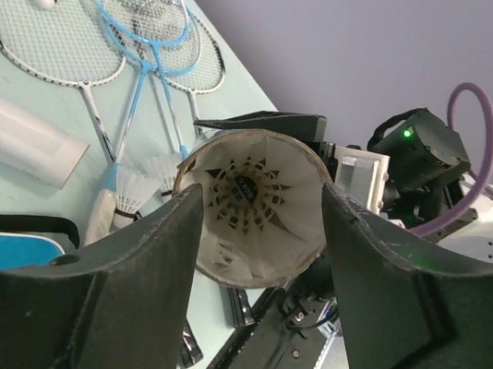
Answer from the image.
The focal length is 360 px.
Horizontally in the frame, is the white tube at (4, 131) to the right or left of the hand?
left

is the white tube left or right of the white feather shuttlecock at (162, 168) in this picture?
left

